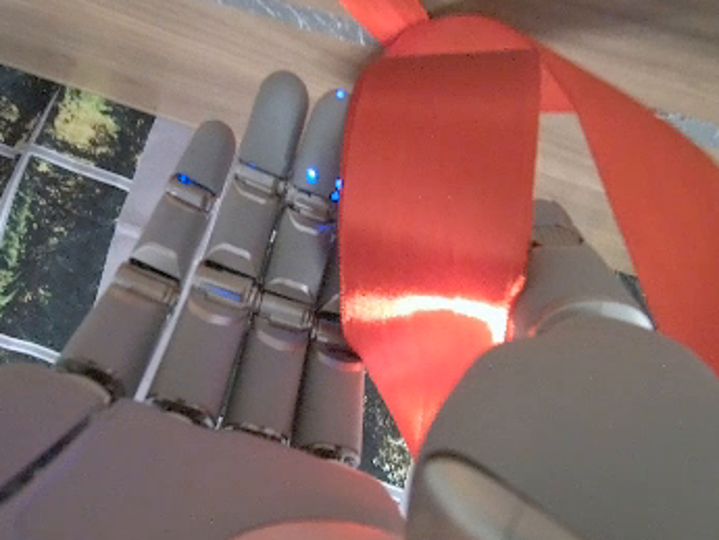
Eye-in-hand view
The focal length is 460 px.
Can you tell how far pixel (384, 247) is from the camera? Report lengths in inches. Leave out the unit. 4.0
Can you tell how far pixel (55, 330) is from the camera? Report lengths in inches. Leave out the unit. 19.4
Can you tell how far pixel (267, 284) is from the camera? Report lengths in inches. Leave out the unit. 4.5
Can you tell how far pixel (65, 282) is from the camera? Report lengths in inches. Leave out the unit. 19.6
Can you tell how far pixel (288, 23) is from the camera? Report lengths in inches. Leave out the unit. 10.9
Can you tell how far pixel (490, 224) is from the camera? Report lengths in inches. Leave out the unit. 3.8
